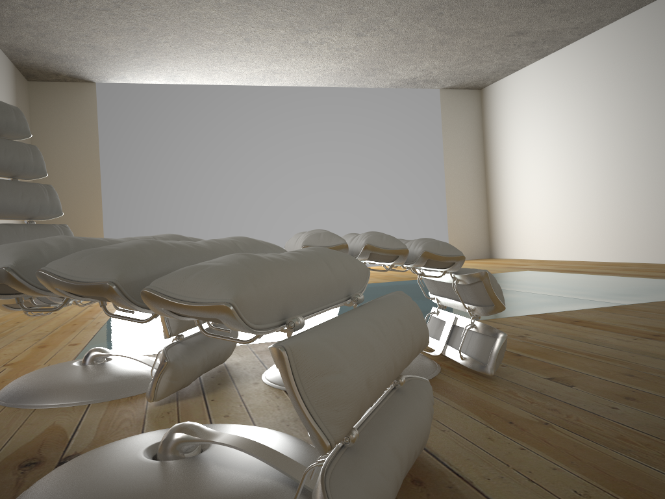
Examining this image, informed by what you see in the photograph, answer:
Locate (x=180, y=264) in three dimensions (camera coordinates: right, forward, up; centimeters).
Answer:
(-22, 82, -5)

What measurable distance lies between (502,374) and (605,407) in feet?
1.20

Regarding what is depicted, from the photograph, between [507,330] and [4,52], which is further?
[4,52]

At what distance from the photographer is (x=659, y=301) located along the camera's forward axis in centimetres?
292

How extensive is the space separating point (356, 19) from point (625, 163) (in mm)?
3048

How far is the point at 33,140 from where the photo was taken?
265 inches

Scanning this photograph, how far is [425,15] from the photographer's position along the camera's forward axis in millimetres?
5405

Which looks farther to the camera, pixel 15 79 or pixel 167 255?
pixel 15 79

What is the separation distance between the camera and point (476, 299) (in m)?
1.63

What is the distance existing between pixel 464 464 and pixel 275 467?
34 cm

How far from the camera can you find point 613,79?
5905 millimetres

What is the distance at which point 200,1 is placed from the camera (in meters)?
4.81

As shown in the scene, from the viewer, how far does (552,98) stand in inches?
269

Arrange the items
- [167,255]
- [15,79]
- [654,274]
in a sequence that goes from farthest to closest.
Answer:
1. [15,79]
2. [654,274]
3. [167,255]

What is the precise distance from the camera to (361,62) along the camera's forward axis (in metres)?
6.74

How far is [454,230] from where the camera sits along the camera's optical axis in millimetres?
8186

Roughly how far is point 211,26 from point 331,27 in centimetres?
114

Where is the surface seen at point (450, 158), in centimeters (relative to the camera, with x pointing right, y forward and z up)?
(168, 820, 104)

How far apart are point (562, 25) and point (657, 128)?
1.42 meters

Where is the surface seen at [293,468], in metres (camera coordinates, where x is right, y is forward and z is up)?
(-0.06, 0.91, -0.38)

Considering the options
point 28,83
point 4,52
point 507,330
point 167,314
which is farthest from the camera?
point 28,83

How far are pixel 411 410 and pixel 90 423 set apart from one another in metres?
0.85

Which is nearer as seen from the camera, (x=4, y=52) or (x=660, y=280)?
(x=660, y=280)
